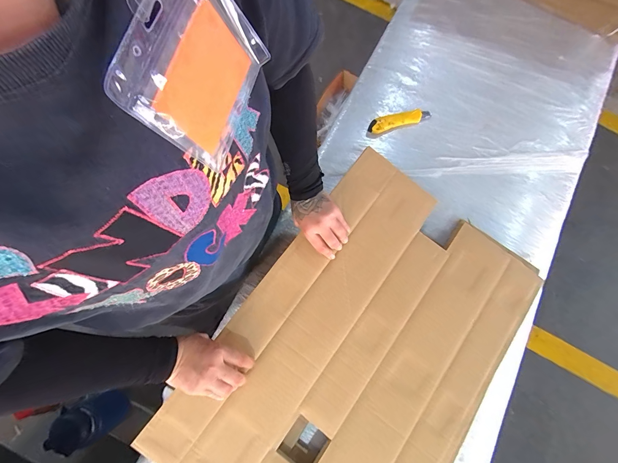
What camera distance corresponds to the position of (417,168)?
68.0 cm

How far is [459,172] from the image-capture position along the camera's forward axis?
27.05 inches

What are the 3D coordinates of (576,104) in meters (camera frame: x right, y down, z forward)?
(0.675, -0.321, 0.742)

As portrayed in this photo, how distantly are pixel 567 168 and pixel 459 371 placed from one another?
0.569 m

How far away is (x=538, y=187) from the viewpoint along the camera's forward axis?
0.696m

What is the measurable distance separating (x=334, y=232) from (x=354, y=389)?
0.285 m

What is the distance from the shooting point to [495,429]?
0.603 meters

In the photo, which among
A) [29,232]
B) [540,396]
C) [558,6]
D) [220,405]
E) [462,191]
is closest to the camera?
[29,232]

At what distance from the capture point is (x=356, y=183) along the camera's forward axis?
0.601m

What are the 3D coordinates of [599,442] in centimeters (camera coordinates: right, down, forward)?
(120.4, 87.7, 122.0)

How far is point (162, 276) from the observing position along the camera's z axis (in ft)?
0.896

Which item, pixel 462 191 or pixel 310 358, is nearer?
pixel 310 358

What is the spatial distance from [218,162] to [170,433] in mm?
492

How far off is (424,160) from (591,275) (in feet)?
4.250

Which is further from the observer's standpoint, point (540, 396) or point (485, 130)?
point (540, 396)

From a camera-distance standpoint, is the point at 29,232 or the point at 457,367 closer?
the point at 29,232

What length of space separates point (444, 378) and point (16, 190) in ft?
2.082

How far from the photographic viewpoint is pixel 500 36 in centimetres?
81.0

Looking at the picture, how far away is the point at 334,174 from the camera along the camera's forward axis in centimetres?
68.8

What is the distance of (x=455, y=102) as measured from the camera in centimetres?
73.9

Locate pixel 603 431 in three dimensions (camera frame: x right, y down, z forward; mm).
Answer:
(1221, 828, 1218)

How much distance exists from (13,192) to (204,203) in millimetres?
110

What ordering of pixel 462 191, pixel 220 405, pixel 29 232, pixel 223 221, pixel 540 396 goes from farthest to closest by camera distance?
pixel 540 396 > pixel 462 191 > pixel 220 405 > pixel 223 221 > pixel 29 232
